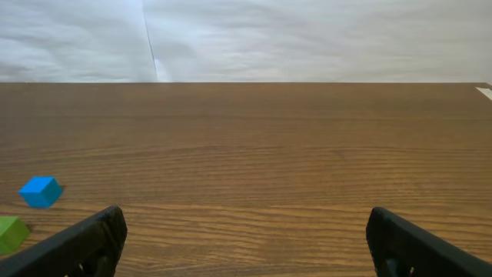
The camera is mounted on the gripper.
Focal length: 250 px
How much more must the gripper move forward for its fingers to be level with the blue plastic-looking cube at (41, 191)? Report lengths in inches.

6.1 inches

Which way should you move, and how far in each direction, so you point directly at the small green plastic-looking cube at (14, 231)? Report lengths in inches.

left 9.3 inches, then down 5.0 inches

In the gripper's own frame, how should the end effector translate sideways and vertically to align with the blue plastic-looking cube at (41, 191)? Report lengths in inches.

left 9.6 inches, then down 4.7 inches

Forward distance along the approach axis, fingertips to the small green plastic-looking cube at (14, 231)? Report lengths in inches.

4.1 inches

